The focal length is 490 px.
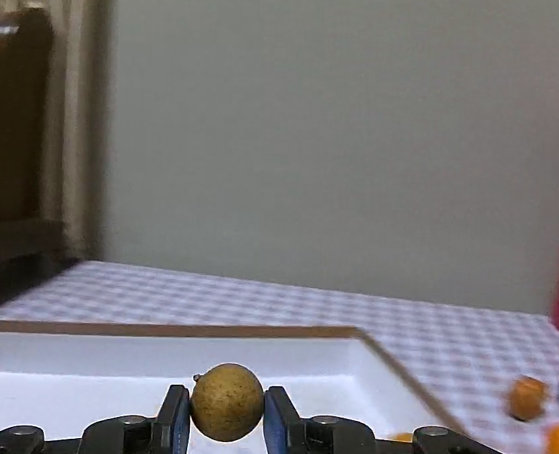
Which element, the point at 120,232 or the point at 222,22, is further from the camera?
the point at 120,232

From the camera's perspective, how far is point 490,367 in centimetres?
44.2

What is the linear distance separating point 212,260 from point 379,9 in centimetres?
44.5

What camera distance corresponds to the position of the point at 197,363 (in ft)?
1.209

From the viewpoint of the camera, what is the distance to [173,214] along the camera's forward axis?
0.740 meters

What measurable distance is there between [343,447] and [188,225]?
66.6 centimetres

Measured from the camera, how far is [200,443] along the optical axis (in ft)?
0.930

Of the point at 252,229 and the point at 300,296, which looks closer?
the point at 300,296

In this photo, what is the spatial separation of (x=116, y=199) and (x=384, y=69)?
0.452 meters

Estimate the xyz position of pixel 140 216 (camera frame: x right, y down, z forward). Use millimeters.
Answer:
(-215, -18, 750)

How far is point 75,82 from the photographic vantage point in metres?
0.692

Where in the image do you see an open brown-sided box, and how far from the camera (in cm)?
(380, 352), 36.3 cm

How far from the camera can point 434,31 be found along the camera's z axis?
0.637 m

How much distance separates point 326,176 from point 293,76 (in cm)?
15.1

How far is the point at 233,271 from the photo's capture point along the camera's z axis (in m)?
0.731

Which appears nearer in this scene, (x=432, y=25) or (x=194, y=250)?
(x=432, y=25)

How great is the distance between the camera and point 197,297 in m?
0.594

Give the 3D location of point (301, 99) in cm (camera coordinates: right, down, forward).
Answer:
(3.3, -18.0, 68.4)
